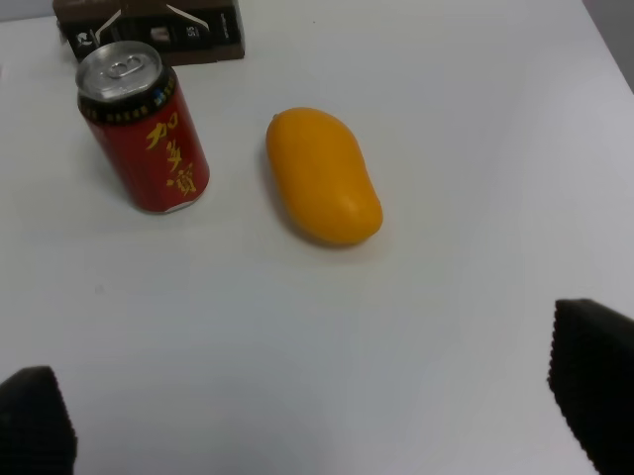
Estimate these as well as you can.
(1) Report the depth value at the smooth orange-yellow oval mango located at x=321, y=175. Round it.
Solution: 40 cm
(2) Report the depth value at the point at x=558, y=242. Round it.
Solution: 42 cm
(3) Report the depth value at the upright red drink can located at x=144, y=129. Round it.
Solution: 38 cm
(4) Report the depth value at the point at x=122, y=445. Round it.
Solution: 34 cm
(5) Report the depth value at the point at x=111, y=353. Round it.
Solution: 38 cm
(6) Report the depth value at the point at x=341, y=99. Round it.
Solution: 52 cm
